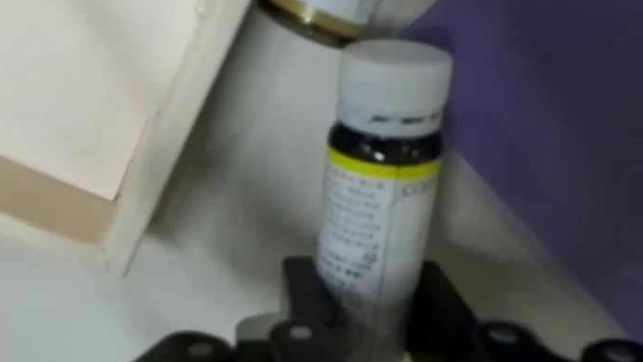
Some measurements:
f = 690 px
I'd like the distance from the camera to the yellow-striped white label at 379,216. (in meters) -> approximately 0.149 meters
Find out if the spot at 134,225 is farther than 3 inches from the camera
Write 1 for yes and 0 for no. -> 1
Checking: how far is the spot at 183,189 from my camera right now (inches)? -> approximately 7.0 inches
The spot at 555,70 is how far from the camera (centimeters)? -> approximately 17.4 centimeters
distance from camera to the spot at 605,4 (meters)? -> approximately 0.169 meters
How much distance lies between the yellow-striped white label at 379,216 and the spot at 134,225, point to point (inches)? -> approximately 2.1 inches
